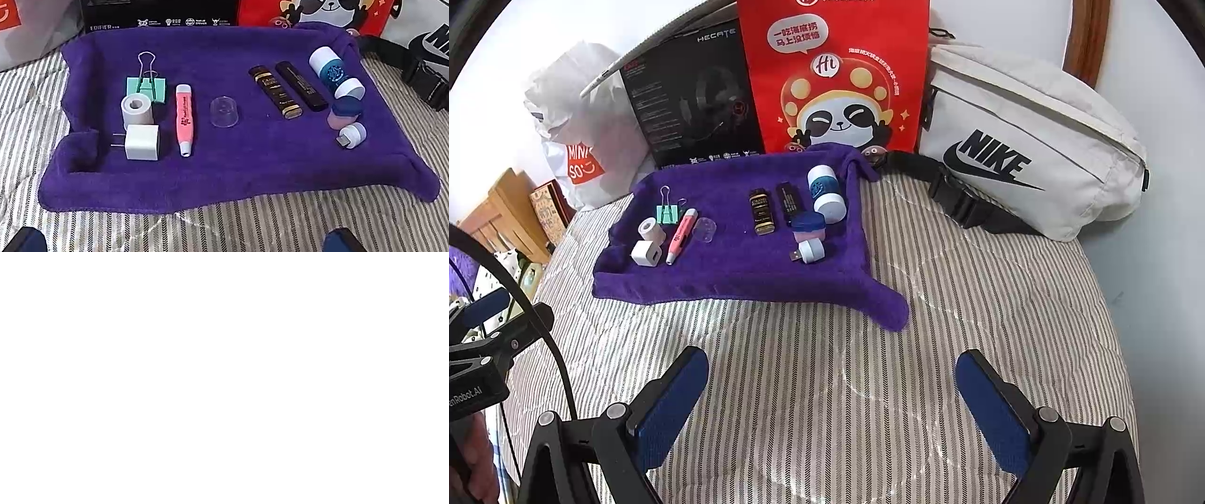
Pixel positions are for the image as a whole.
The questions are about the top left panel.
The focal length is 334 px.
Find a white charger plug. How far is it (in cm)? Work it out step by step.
Pixel: (142, 142)
Endpoints: (124, 141), (159, 143)
Apparent span = sqrt((159 - 124)^2 + (143 - 141)^2) = 35 px
True span ≈ 3.1 cm
Distance from the camera = focal length * true span / apparent span = 334 * 3.1 / 35 = 29.6 cm
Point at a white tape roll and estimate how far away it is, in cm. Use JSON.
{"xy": [137, 110], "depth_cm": 30.8}
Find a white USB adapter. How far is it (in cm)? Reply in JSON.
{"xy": [352, 134], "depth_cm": 31.1}
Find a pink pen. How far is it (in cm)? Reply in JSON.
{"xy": [185, 120], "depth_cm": 32.5}
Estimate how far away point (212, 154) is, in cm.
31.5
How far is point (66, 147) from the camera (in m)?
0.273
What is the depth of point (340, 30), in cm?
39.2
